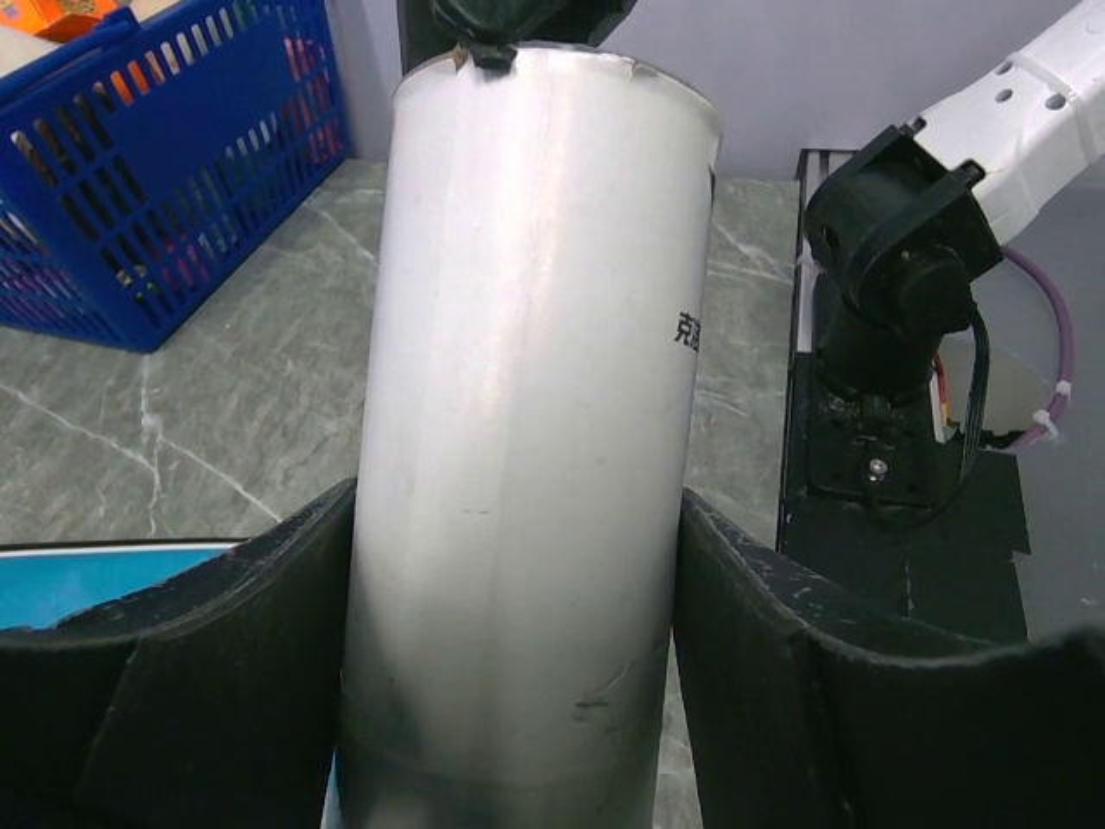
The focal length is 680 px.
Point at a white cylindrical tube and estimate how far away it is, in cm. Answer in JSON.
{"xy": [537, 346], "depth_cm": 10.1}
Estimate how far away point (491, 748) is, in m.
0.10
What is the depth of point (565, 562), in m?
0.10
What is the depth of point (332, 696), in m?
0.12
